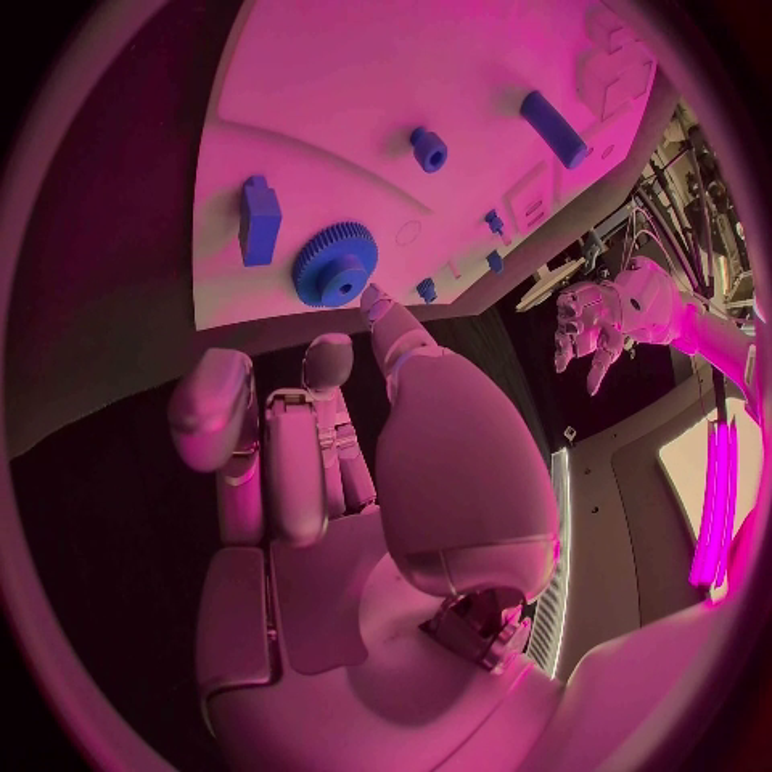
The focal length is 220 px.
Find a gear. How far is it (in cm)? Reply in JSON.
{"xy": [335, 262], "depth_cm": 12.0}
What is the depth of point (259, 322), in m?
0.16
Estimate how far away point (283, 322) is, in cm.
18.2
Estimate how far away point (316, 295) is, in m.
0.14
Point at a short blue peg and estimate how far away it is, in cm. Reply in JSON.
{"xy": [428, 148], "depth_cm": 6.5}
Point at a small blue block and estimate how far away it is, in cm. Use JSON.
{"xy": [258, 219], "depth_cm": 6.0}
